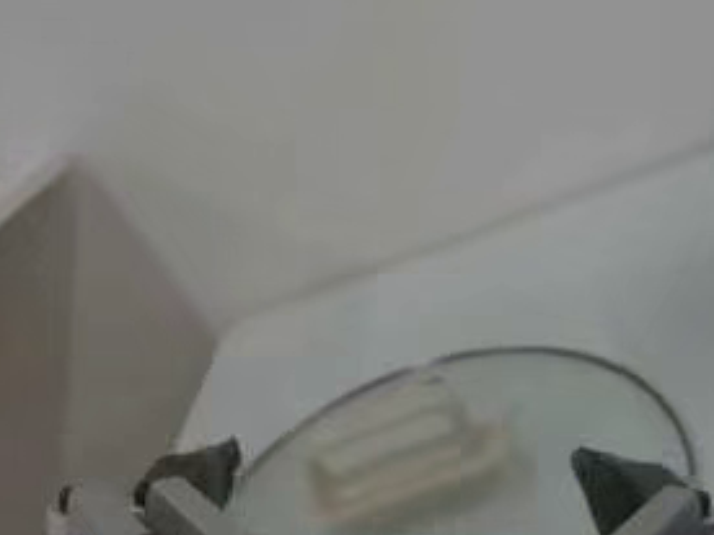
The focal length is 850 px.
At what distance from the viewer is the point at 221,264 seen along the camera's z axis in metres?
0.766

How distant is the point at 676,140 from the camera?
68.6 cm

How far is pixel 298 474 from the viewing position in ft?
1.698

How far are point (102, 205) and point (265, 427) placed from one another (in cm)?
27.9

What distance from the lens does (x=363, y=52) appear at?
678 millimetres

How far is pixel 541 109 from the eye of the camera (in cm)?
68.5

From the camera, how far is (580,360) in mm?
506

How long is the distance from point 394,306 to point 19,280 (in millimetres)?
357

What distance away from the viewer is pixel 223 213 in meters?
0.745

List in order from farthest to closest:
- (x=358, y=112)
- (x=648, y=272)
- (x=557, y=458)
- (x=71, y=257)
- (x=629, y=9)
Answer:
(x=71, y=257) → (x=358, y=112) → (x=629, y=9) → (x=648, y=272) → (x=557, y=458)

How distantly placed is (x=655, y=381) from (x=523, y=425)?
7.7 centimetres

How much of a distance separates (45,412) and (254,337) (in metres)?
0.257

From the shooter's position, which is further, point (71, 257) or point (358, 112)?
point (71, 257)

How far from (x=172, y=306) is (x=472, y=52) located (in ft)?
1.155

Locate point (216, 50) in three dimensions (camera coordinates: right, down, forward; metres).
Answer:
(-0.113, -0.175, 0.686)

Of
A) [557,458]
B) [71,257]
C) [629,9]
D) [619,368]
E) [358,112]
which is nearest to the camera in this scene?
[557,458]

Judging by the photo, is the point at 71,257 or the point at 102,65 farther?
the point at 71,257

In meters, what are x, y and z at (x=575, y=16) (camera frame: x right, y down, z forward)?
(0.170, -0.195, 0.653)

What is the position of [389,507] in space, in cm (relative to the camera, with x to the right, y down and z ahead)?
(1.7, 12.2, 43.6)

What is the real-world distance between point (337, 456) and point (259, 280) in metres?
0.363

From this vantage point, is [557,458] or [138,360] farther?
[138,360]

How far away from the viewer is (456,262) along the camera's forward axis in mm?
699

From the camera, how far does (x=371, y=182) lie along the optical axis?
0.722m
